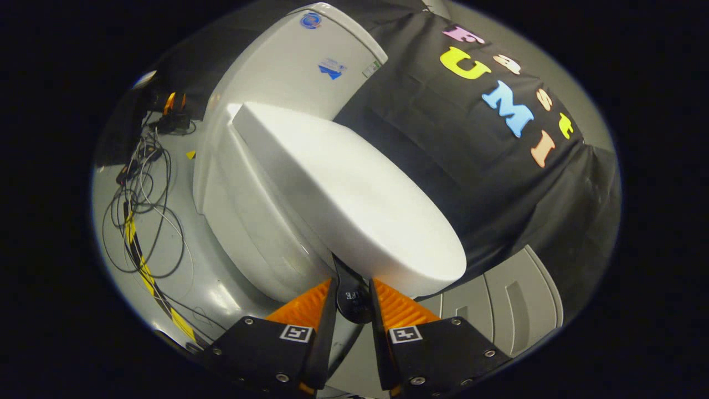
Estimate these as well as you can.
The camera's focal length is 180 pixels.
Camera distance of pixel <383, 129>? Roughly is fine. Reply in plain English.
Pixel <383, 129> sits about 89 cm away.

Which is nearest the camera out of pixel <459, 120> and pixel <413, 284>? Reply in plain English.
Pixel <413, 284>.

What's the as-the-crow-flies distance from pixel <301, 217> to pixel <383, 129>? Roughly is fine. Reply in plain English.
About 90 cm, straight-line.

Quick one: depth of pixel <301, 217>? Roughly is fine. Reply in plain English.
Estimated at 15 cm.

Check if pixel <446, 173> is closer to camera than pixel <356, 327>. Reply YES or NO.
NO.

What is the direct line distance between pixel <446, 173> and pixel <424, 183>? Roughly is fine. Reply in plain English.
roughly 14 cm

